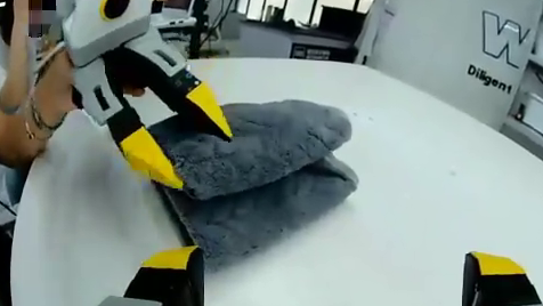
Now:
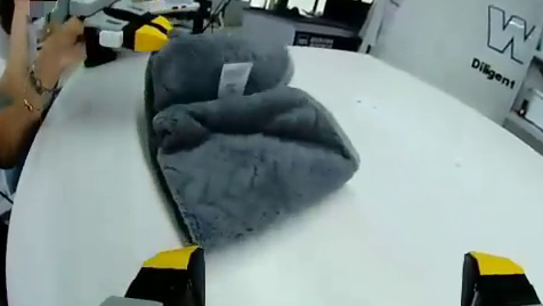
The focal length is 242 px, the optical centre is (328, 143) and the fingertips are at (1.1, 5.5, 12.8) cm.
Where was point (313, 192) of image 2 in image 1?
[315, 209]
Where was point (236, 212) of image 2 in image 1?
[242, 231]
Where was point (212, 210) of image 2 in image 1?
[219, 230]
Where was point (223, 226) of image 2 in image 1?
[229, 245]
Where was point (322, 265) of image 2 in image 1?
[324, 278]
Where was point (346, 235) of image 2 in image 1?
[347, 249]
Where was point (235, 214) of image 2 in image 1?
[241, 233]
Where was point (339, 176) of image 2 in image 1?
[339, 193]
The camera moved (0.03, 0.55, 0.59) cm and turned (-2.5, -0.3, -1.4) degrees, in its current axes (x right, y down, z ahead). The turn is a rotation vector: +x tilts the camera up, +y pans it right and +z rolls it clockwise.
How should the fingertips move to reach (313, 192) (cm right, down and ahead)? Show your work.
Match in image 1: (315, 209)
Lens distortion: small
With the camera's turn undone = (315, 209) rotated by (2.5, 0.3, 1.4) degrees = (315, 197)
Parallax in y = 197 − 192 = 5 px, too small to triangulate
Depth by eye ≈ 20.5 cm
Right of the camera = (x − centre x) × depth / focal length = (313 − 328) × 20.5 / 242 = -1.3 cm
Down from the camera = (y − centre y) × depth / focal length = (192 − 143) × 20.5 / 242 = 4.2 cm
From the fingertips = (right, down, depth) − fingertips = (-1.3, 4.2, 20.5) − (1.1, 5.5, 12.8) = (-2.4, -1.3, 7.7) cm
If I closed now, would that point be between the fingertips? no
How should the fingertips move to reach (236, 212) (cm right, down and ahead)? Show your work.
Match in image 1: (242, 231)
Lens distortion: too large to triangulate
Depth by eye ≈ 16.2 cm
Right of the camera ≈ -6.7 cm
Down from the camera ≈ 5.0 cm
From the fingertips = (right, down, depth) − fingertips = (-6.7, 5.0, 16.2) − (1.1, 5.5, 12.8) = (-7.8, -0.5, 3.4) cm
If I closed now, would that point be between the fingertips? no
